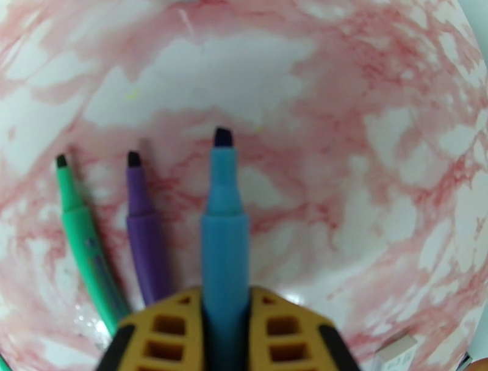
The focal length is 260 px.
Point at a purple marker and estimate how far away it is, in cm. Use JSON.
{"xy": [151, 263], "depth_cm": 9.6}
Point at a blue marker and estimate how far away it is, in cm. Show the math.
Location: (224, 219)
Endpoints: (202, 249), (248, 249)
Size in pixels = 248 - 202 = 46 px
Real size ≈ 1.3 cm
Depth = focal length × real size / size in pixels = 260 × 1.3 / 46 = 7.3 cm
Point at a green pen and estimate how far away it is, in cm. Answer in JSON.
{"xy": [109, 302], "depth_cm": 9.5}
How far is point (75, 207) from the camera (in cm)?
9.6
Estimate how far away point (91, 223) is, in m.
0.10
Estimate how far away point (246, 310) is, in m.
0.07
